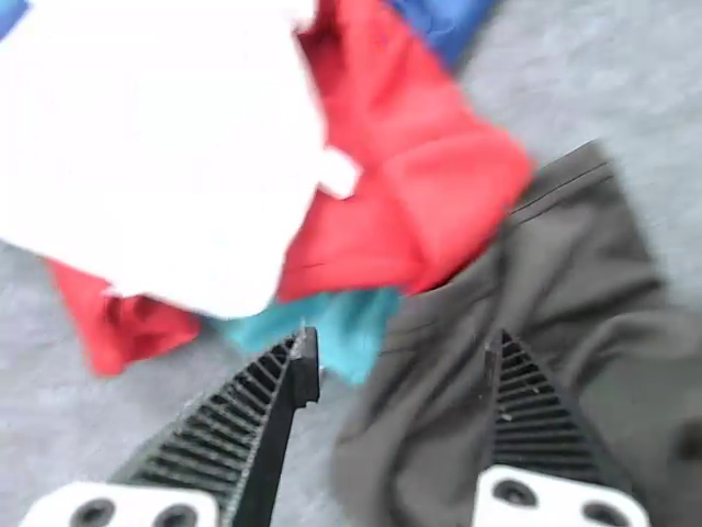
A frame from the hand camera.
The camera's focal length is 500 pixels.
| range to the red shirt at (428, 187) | 17.7 centimeters |
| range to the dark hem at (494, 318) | 21.0 centimeters |
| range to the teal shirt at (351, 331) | 20.8 centimeters |
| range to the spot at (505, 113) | 24.1 centimeters |
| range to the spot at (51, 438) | 21.5 centimeters |
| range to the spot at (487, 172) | 18.2 centimeters |
